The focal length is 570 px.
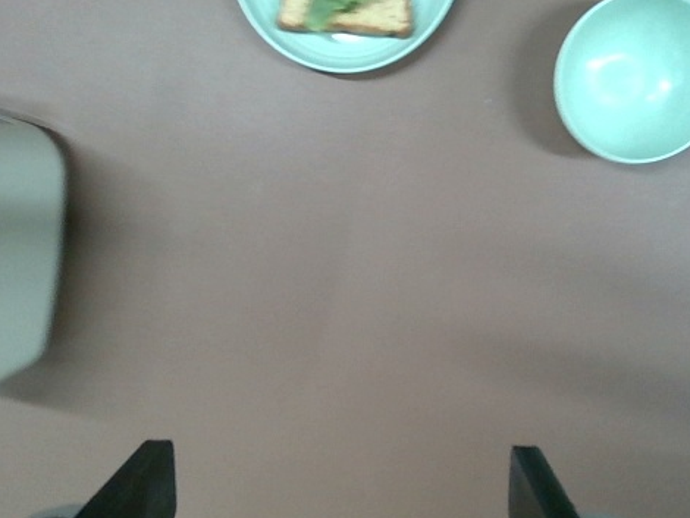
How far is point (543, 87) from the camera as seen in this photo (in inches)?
19.54

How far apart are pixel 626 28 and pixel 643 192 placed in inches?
5.65

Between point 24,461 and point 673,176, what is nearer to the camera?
point 673,176

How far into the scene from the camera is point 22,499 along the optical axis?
0.640 meters

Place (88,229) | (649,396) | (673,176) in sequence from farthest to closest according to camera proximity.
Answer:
(88,229)
(649,396)
(673,176)

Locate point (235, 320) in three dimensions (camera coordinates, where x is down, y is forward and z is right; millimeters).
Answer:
(61, 572, -108)

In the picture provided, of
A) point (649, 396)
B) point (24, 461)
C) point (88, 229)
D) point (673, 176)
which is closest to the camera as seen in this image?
point (673, 176)

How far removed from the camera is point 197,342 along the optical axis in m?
0.582

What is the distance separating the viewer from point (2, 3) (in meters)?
0.545

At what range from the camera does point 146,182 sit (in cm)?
55.9

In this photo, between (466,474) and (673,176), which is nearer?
(673,176)

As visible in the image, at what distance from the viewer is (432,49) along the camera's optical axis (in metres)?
0.503

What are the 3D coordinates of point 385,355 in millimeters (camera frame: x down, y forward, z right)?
(95, 559, 40)

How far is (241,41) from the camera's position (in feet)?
1.719

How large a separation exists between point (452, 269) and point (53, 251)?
1.248 feet

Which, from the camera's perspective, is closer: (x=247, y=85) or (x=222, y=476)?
(x=247, y=85)

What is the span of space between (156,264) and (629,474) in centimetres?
51.4

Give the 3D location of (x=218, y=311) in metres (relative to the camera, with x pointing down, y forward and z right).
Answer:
(0.052, 0.573, -0.125)

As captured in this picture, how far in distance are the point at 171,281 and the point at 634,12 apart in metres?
0.482

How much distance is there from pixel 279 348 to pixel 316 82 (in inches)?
10.15

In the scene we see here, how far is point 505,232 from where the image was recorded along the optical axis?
52.3cm

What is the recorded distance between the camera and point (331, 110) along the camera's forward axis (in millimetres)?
524

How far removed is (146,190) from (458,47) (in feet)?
1.057
